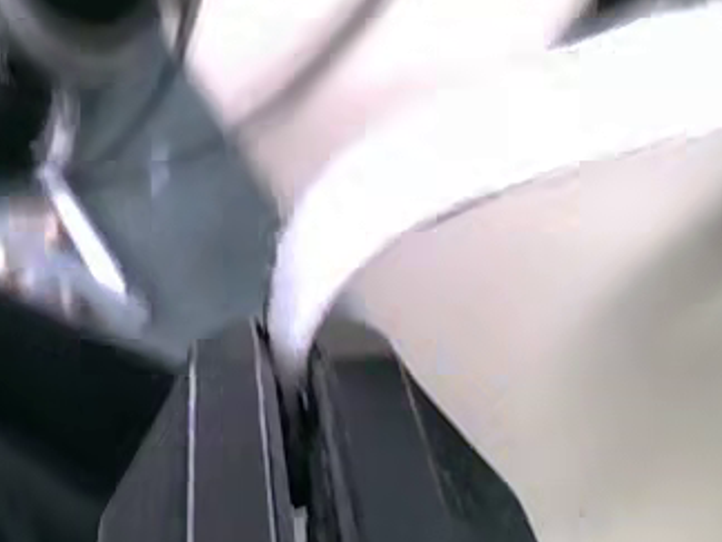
The image puts point (x=444, y=447) at a depth of 72 millimetres.
In the real scene, point (x=362, y=442) and point (x=553, y=63) are separated by 36 millimetres, point to point.
The 3D distance between point (x=524, y=404) and point (x=662, y=210) comes to 61 millimetres.
In the depth comparison of point (x=662, y=210) and point (x=362, y=442), the closer one is point (x=362, y=442).
From the lens, point (x=553, y=63) is about 77 millimetres away.
